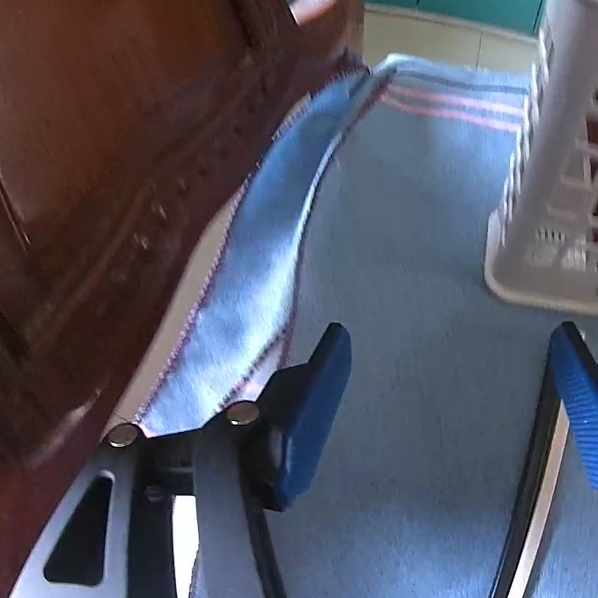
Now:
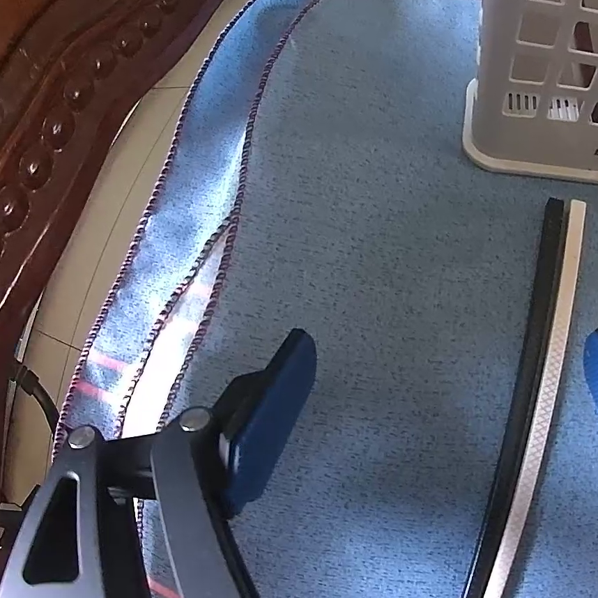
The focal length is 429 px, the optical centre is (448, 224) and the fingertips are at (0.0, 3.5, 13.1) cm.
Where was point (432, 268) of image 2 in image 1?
[454, 384]
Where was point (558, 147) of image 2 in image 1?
[565, 286]
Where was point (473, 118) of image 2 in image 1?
[496, 257]
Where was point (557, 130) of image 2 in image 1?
[567, 275]
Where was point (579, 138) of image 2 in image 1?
[584, 281]
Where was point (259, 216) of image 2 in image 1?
[309, 330]
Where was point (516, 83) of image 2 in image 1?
[540, 239]
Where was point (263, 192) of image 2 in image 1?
[314, 309]
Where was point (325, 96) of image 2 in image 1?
[366, 221]
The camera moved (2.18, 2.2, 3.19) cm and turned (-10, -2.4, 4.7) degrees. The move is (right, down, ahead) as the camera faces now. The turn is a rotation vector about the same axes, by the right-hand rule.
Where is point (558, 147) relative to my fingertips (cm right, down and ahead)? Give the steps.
In image 1: (565, 286)
Lens distortion: too large to triangulate
Estimated depth ≈ 17.4 cm
Right of the camera ≈ 4.6 cm
Down from the camera ≈ -3.2 cm
From the fingertips = (right, down, depth) - fingertips = (4.6, -3.2, 17.4) - (0.0, 3.5, 13.1) = (4.6, -6.7, 4.3) cm
Between the fingers? no
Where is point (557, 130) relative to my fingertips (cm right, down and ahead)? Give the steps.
In image 1: (567, 275)
Lens distortion: too large to triangulate
Estimated depth ≈ 16.5 cm
Right of the camera ≈ 4.4 cm
Down from the camera ≈ -3.8 cm
From the fingertips = (right, down, depth) - fingertips = (4.4, -3.8, 16.5) - (0.0, 3.5, 13.1) = (4.4, -7.3, 3.4) cm
Between the fingers? no
